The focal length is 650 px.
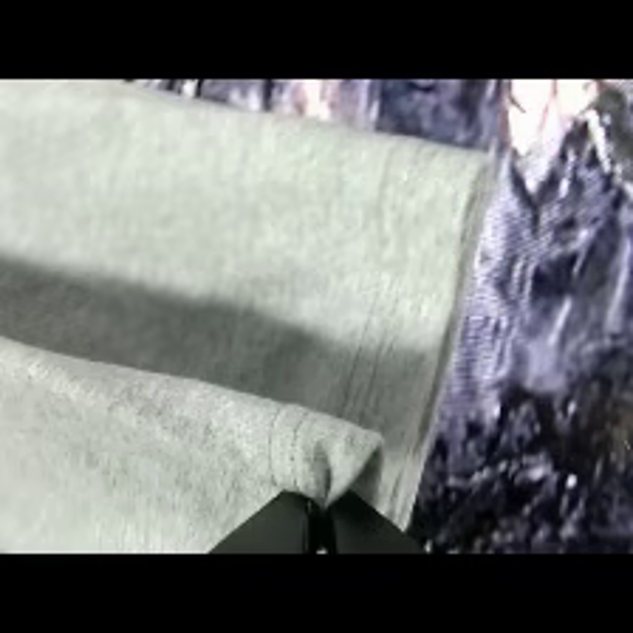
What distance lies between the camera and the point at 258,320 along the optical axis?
0.797ft

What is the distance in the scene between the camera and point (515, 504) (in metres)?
0.236

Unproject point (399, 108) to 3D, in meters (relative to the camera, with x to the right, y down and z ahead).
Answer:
(0.044, -0.085, 0.226)

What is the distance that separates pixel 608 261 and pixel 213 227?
0.138m

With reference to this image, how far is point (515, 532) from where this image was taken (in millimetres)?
237

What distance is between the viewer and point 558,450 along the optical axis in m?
0.230

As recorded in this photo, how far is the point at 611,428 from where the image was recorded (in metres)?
0.224

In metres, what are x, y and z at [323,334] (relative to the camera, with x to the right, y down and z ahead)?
(0.018, -0.006, 0.237)

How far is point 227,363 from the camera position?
248mm

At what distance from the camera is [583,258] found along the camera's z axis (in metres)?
0.218

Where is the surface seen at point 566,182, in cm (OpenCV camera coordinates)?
(9.7, -5.6, 21.6)

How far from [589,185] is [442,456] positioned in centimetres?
10.6

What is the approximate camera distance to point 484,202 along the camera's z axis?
0.727ft

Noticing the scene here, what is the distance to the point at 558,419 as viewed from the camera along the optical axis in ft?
0.749

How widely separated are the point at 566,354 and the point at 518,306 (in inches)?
0.91

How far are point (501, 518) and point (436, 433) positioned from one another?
39 millimetres

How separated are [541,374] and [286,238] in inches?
4.02

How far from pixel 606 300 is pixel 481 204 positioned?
0.172 ft
